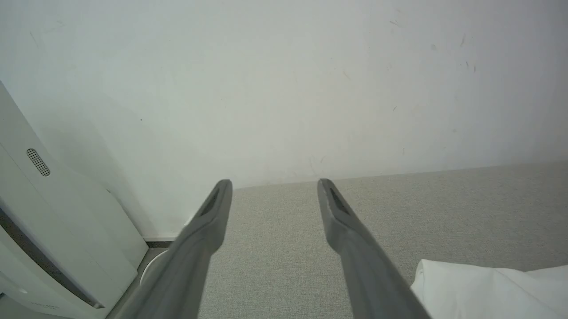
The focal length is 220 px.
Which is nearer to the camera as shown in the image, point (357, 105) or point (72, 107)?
point (357, 105)

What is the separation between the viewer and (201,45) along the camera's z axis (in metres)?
0.55

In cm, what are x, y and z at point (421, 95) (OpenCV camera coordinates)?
(33.9, -14.1, 52.0)

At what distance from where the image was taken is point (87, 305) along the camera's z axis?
57.7 centimetres

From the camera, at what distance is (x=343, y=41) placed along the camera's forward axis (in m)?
0.51

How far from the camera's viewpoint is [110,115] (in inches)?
25.97

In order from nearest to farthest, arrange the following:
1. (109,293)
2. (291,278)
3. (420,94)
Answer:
(291,278) < (420,94) < (109,293)

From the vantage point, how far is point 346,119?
1.881 feet

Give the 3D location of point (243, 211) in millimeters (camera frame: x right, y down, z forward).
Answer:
(-84, 126, 469)

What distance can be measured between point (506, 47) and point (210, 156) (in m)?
0.80

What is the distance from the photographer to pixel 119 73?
607 millimetres

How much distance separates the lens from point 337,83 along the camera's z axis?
54.3 centimetres

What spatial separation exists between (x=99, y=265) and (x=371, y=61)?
947 mm

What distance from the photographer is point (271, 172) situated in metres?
0.68

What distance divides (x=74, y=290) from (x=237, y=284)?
0.61 metres

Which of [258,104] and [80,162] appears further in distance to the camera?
[80,162]

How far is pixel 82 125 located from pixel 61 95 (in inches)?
4.24

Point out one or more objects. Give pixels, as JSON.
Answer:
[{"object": "white appliance", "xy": [53, 230]}, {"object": "garment", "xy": [484, 288]}]
